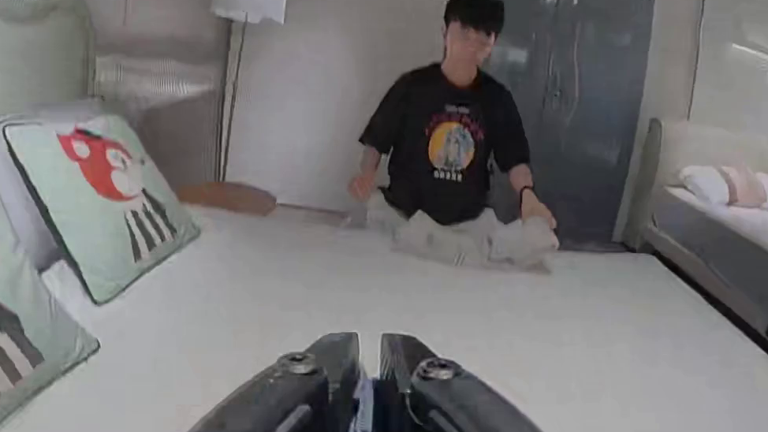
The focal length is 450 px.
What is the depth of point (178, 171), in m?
2.183
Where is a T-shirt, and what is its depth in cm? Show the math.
Pixel: (438, 128)
Edges: (388, 200), (498, 82)
Span in pixels = √((498 − 388)² + (200 − 82)²) = 161 px
Physical span ≈ 56.7 cm
Distance from the camera = focal length × physical span ÷ span in pixels = 450 × 56.7 ÷ 161 = 158.5 cm
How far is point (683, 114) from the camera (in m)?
2.772
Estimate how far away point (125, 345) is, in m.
0.642
